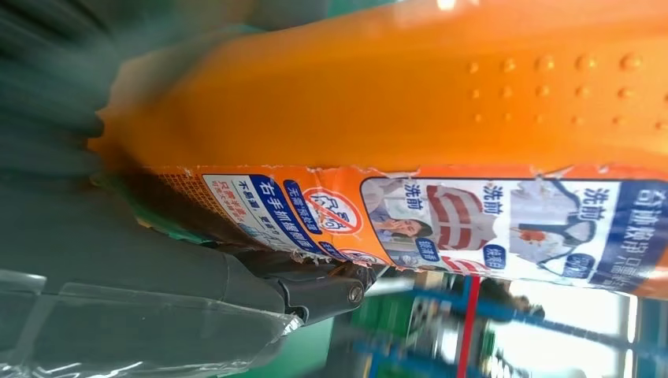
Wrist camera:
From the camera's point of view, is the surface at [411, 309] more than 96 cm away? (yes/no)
yes
